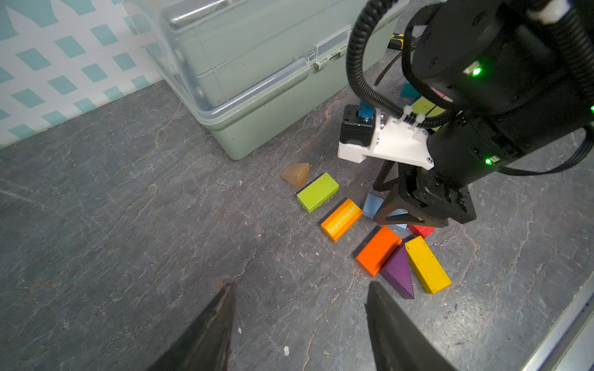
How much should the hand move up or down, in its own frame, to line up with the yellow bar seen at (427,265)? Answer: It's 118 millimetres down in the gripper's frame.
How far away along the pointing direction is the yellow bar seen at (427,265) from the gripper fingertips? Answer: Approx. 124 millimetres.
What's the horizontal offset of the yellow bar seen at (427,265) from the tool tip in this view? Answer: Probably 160 millimetres right.
